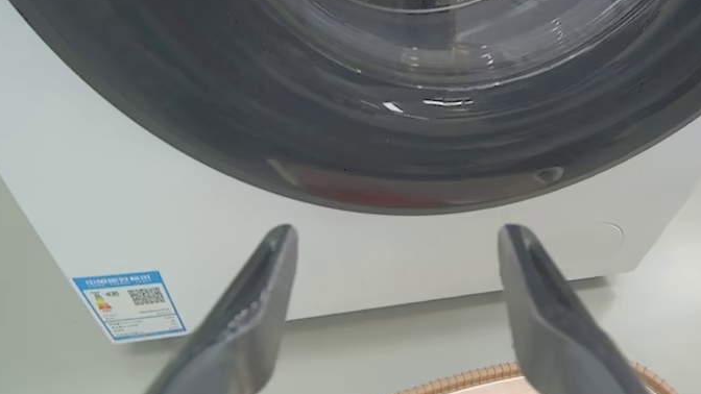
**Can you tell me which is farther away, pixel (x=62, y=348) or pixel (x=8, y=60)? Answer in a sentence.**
Between pixel (x=8, y=60) and pixel (x=62, y=348), the one that lies farther from the camera is pixel (x=62, y=348).

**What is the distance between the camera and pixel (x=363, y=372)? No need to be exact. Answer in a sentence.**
The z-distance from the camera to pixel (x=363, y=372) is 0.56 meters.

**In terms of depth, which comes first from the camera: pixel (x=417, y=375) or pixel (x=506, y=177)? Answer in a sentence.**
Pixel (x=417, y=375) and pixel (x=506, y=177) differ in depth, and the closer of them is pixel (x=506, y=177).

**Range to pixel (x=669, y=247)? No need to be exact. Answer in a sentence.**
Pixel (x=669, y=247) is at a depth of 0.75 meters.

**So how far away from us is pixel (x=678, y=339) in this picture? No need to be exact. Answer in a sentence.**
The range from the camera to pixel (x=678, y=339) is 0.64 meters.

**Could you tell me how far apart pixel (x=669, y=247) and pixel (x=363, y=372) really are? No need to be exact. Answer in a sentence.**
A string stretched from pixel (x=669, y=247) to pixel (x=363, y=372) would measure 0.54 meters.

